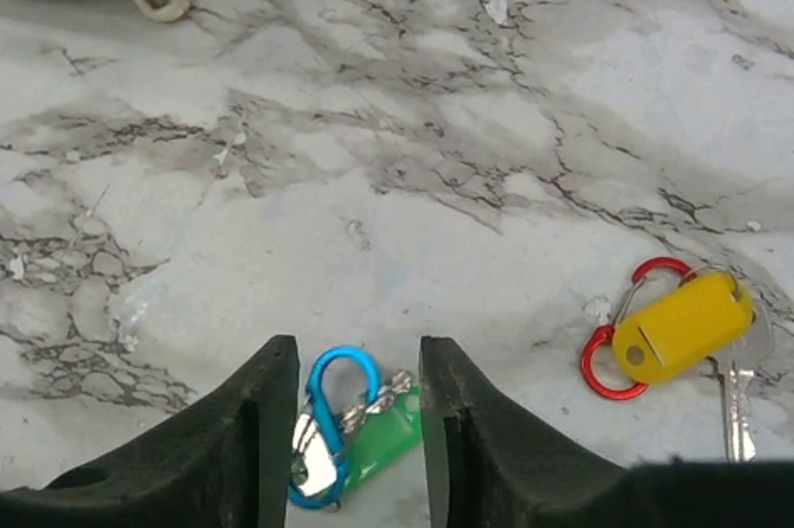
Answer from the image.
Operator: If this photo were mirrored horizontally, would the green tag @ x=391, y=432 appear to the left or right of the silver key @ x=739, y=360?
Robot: right
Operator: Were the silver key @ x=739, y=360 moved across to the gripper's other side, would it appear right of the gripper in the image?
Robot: no
